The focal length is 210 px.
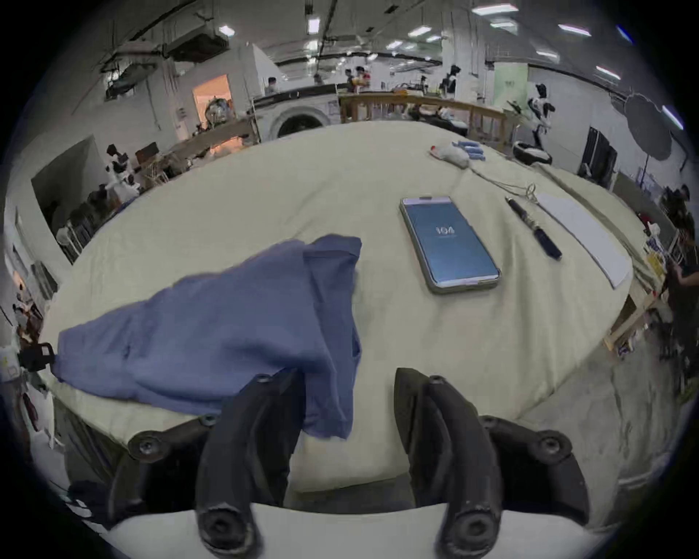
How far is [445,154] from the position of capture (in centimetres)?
37.7

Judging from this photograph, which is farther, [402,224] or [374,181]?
[374,181]

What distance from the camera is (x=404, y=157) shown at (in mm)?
401

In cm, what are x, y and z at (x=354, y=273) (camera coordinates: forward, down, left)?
(19.2, -0.6, -0.5)

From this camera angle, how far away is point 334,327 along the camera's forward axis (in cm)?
12.1

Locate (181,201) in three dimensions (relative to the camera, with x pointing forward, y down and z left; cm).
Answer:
(43.1, -22.1, 47.3)

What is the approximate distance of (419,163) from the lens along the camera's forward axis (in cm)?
36.7

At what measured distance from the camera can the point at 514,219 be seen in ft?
0.71

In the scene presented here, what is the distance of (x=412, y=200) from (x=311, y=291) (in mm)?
200

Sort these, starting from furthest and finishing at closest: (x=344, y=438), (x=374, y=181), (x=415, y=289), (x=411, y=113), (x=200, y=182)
(x=411, y=113) > (x=200, y=182) > (x=374, y=181) > (x=415, y=289) > (x=344, y=438)

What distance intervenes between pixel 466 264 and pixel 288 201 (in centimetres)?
26.7

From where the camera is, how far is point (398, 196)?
276mm

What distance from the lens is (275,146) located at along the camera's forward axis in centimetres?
67.4

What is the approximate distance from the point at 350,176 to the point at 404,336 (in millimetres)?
298

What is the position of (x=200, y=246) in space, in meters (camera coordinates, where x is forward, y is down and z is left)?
(0.261, -0.051, 0.228)

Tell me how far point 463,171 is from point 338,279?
0.37 metres

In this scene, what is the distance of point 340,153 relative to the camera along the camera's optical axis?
1.496 ft

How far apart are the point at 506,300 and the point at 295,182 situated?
0.37 meters

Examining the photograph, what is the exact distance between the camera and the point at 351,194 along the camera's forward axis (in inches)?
11.52

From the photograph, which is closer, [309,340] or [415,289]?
[309,340]

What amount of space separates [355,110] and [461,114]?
3.53 meters

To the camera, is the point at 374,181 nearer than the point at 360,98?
Yes

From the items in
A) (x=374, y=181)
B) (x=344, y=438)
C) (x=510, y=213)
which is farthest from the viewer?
(x=374, y=181)
